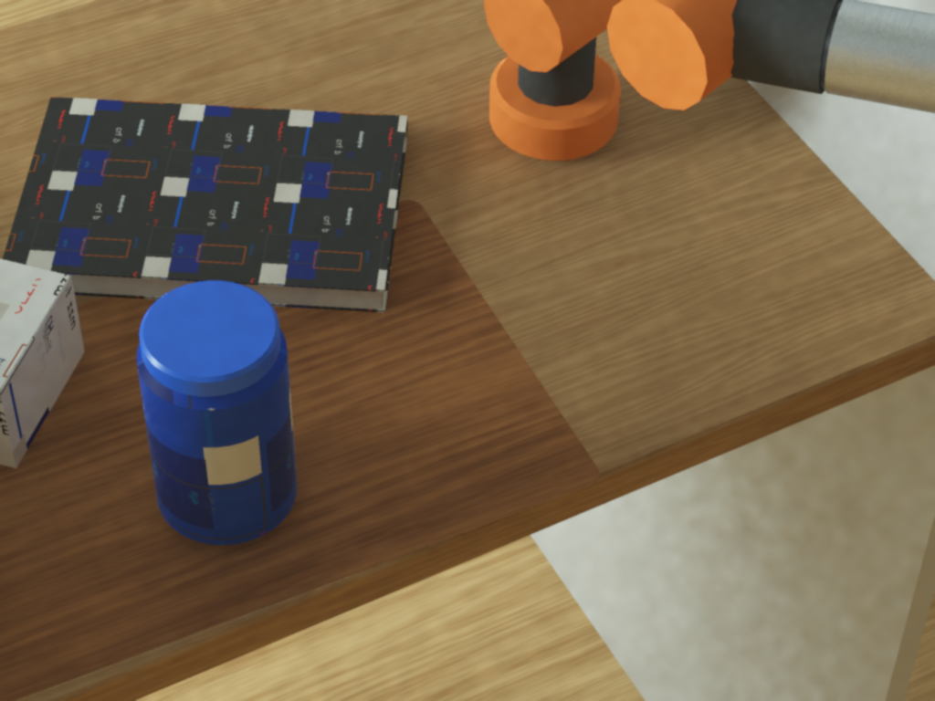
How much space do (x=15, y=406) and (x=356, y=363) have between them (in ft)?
0.68

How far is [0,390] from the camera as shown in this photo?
1231 millimetres

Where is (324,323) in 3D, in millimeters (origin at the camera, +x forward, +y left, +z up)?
(1359, 88, 17)

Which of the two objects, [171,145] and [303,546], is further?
[171,145]

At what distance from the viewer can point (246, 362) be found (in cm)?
114.7

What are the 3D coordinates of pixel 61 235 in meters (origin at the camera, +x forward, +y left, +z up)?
(1.382, 0.253, 0.072)

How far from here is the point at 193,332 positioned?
3.809 ft

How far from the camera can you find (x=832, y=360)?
1343 millimetres

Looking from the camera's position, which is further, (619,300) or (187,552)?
(619,300)

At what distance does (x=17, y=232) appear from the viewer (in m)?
1.38

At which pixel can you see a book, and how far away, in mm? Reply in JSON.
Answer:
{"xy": [214, 201], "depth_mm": 1404}

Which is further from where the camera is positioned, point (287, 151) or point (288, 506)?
point (287, 151)

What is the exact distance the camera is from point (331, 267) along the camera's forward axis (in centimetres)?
136.5

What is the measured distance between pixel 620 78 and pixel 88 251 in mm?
391

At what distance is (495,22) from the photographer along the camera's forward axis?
141.3 centimetres

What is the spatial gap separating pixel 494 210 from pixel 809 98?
221mm

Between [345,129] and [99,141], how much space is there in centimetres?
16.0

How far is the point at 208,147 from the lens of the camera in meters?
1.44
